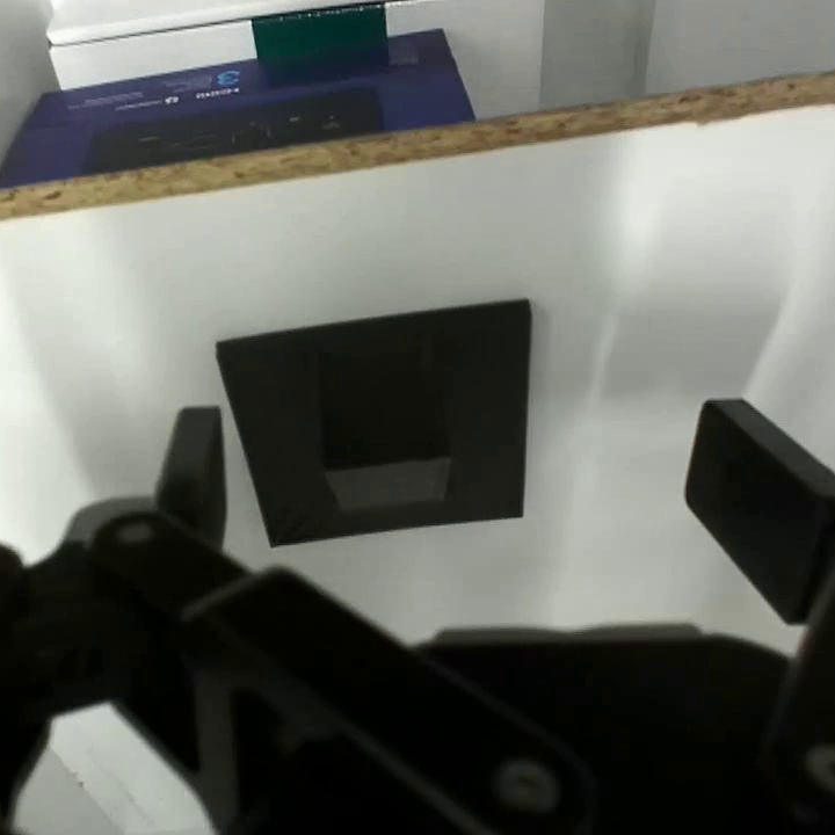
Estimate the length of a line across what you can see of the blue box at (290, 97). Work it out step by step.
True size ≈ 17.3 cm
Edges: (17, 137), (458, 74)
Size in the image = √((458 - 17)² + (137 - 74)²) = 445 px
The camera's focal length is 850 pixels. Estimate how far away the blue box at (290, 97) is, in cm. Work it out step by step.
Depth = focal length · true size / size in the image = 850 · 17.3 / 445 = 33.0 cm
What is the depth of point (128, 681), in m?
0.105
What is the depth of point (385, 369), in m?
0.183
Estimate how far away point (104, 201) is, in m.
0.158
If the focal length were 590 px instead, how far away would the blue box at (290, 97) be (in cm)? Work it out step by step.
Depth = focal length · true size / size in the image = 590 · 17.3 / 445 = 22.9 cm
